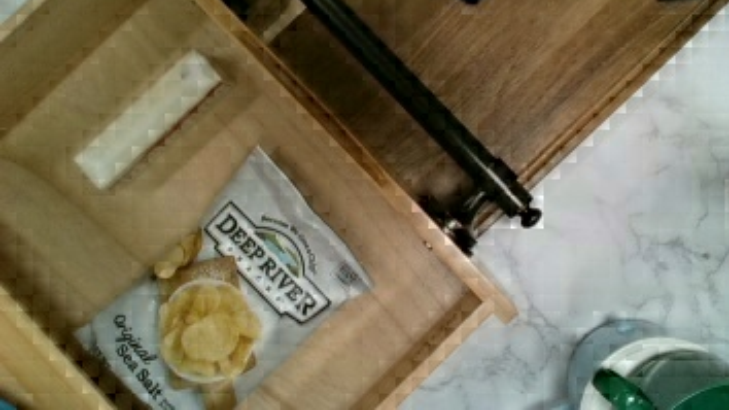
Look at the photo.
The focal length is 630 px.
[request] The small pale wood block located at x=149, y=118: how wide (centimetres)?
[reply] approximately 3.0 centimetres
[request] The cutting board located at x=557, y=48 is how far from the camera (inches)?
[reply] approximately 19.3 inches
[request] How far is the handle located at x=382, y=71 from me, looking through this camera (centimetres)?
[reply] approximately 42.1 centimetres
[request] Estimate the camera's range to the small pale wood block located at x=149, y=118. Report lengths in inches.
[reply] approximately 17.6 inches
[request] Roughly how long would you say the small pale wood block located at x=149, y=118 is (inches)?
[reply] approximately 4.6 inches
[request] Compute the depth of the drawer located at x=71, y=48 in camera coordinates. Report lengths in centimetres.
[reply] approximately 45.2 centimetres
